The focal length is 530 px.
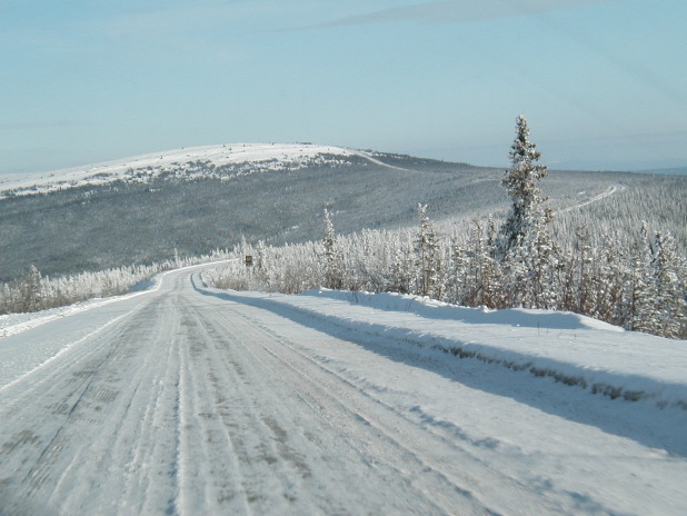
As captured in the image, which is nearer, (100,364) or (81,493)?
(81,493)

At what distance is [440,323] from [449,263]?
43.0 metres

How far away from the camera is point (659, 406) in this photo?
418 centimetres

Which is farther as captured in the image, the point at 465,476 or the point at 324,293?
the point at 324,293

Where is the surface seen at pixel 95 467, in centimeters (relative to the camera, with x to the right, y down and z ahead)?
(-178, 150, 384)

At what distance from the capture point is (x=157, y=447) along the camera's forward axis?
4172mm

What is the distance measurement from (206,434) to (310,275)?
5631 centimetres

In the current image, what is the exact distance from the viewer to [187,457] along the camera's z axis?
391 cm

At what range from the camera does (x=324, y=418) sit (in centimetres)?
467

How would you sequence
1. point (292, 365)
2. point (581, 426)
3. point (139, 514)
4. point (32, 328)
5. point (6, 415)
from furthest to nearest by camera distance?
point (32, 328) > point (292, 365) > point (6, 415) > point (581, 426) > point (139, 514)

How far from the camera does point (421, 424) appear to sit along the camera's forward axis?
435 cm

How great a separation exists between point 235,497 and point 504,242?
27766 mm

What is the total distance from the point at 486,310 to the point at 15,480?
8.16 m

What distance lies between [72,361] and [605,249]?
117 feet

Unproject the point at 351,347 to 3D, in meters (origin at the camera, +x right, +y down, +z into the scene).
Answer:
(0.13, 1.39, 8.30)

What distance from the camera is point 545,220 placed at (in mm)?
24547

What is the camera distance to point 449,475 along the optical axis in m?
3.35

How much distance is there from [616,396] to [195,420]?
370 cm

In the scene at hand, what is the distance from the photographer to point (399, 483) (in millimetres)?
3271

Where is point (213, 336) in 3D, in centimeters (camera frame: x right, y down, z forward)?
(-267, 162, 1103)

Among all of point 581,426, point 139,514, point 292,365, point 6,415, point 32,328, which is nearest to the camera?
point 139,514

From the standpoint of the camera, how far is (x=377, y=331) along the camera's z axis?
925 centimetres

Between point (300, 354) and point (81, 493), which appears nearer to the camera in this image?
point (81, 493)
